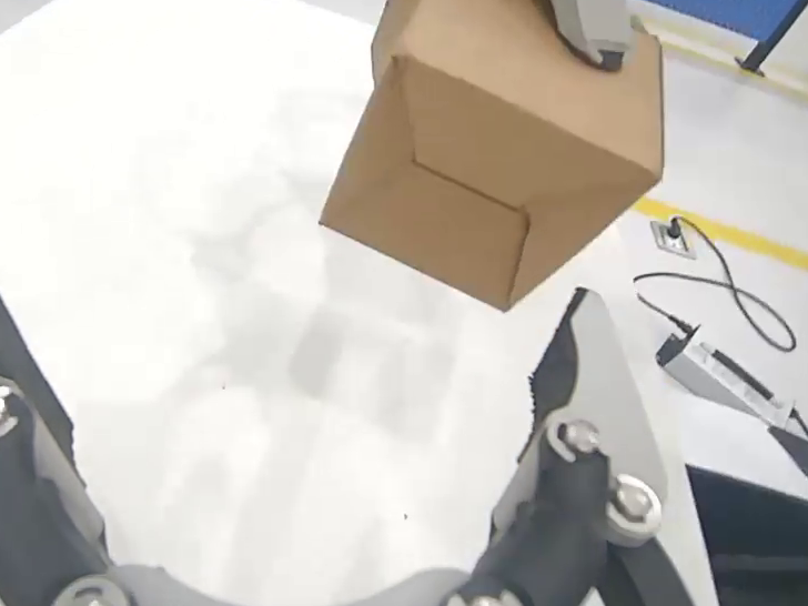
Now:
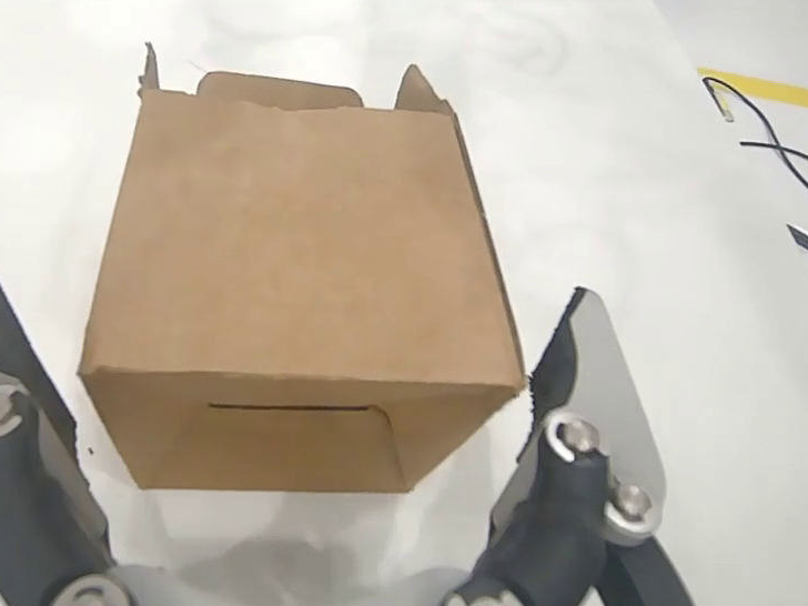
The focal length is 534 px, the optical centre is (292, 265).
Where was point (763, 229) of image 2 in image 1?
[630, 339]
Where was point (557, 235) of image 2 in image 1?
[495, 321]
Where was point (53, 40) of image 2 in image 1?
[194, 141]
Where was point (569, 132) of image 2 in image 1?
hidden
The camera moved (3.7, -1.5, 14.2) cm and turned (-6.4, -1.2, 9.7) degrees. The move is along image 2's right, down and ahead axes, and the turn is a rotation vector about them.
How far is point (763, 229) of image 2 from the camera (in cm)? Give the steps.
Same point in image 1: (630, 339)
Lens distortion: too large to triangulate
Depth ≈ 24.7 cm
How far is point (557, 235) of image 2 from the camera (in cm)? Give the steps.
Same point in image 1: (495, 321)
Lens distortion: small
Without the rotation = (495, 321) rotated by (6.4, 1.2, -9.7) degrees = (509, 226)
Disparity in x = 509 - 557 = -48 px
Pixels from centre = 509 - 292 = 217 px
Depth = (focal length · move right - pixels from centre · move ahead) / disparity = (534 · 3.7 - 217 · 14.2) / (-48) = (1975.8 - 3081.4) / (-48) = -1105.6 / (-48) = 23.0 cm
